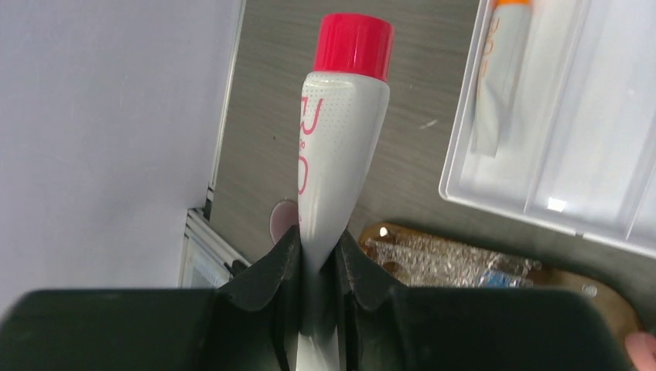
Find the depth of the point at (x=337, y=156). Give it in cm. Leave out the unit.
11.3
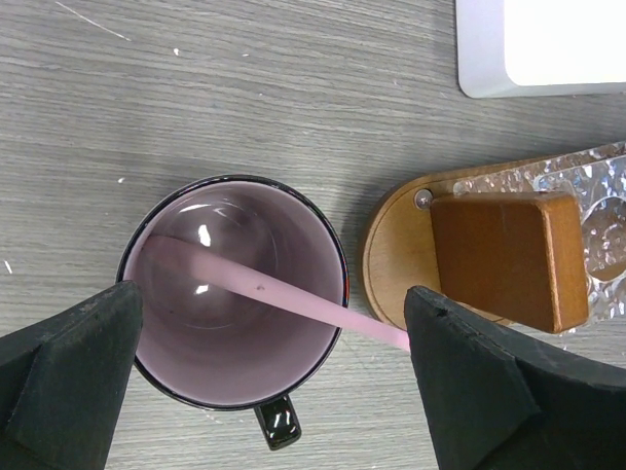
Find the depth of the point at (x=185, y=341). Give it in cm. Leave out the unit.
20.4
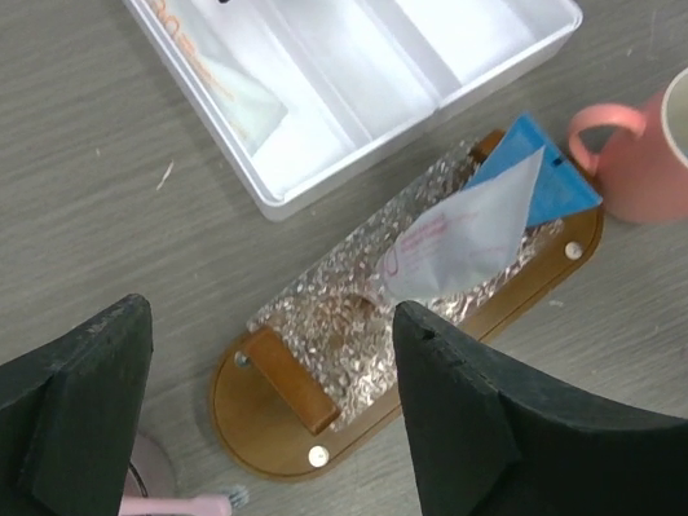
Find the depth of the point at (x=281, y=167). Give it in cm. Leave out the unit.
41.2
